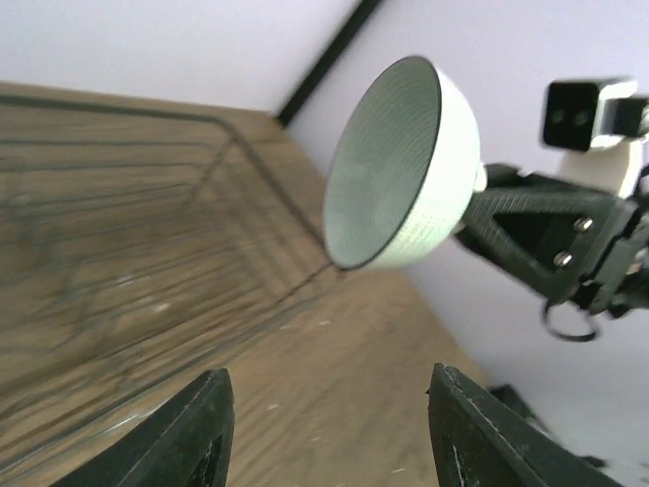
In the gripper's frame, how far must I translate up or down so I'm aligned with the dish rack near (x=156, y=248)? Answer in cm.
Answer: down: 11.4 centimeters
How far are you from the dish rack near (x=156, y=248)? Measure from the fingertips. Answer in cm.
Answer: 39.5 centimeters
